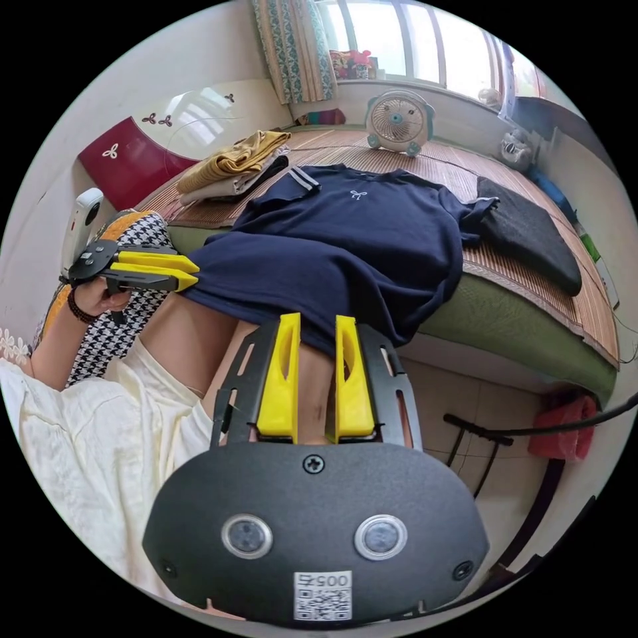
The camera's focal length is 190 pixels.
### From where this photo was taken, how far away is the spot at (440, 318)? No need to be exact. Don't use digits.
three hundred twenty-six millimetres

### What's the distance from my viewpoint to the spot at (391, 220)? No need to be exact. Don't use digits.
three hundred fifty-seven millimetres

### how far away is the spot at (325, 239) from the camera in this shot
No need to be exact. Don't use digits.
three hundred sixty-three millimetres

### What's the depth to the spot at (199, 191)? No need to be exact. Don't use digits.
four hundred sixty-seven millimetres

